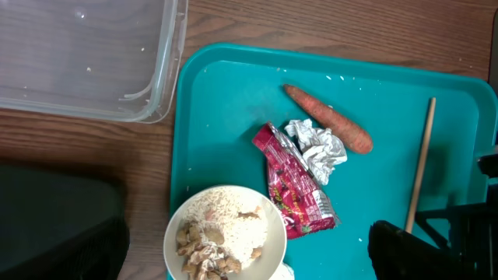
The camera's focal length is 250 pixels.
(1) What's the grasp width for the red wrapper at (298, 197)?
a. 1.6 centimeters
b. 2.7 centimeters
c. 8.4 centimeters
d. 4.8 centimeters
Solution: d
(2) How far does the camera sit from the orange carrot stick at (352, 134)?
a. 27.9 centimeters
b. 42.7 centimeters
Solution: a
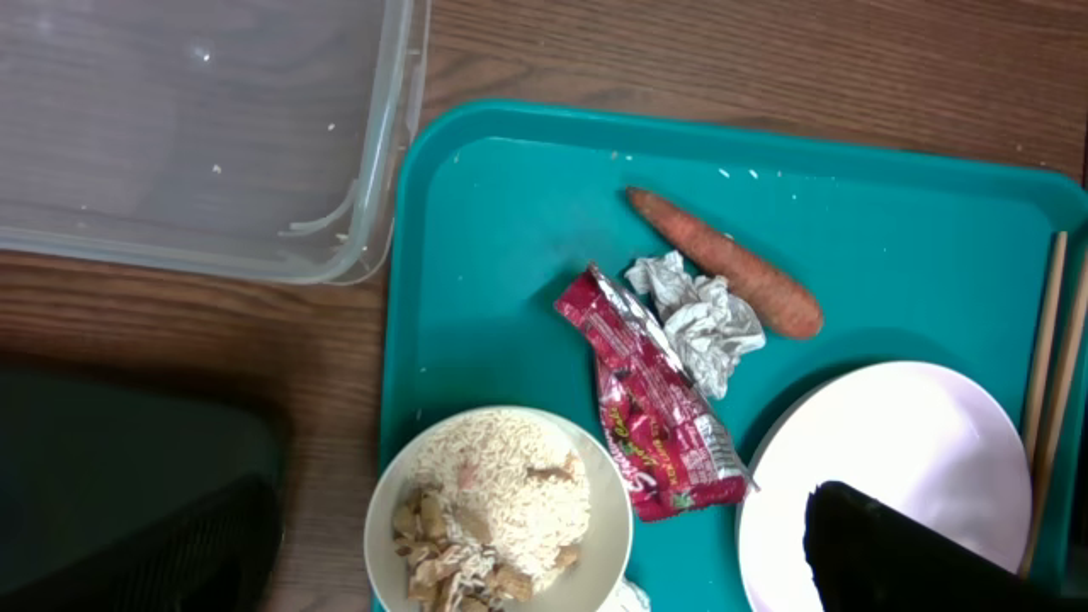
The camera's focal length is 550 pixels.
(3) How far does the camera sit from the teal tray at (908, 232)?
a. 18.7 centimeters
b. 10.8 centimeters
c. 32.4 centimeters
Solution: c
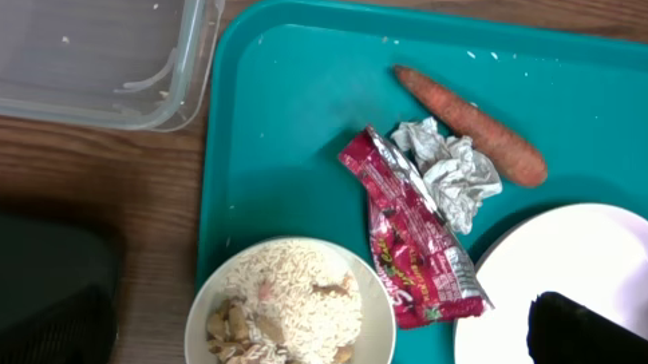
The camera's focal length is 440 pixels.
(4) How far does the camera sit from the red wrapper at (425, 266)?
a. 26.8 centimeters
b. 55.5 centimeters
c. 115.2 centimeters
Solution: a
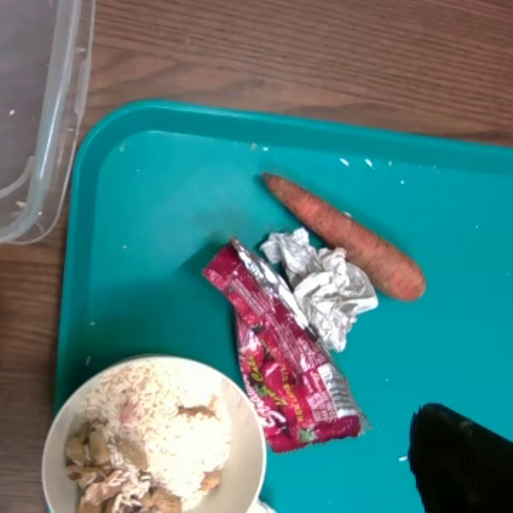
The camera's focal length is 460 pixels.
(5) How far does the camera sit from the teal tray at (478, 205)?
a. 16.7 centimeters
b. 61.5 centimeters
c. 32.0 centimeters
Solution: c
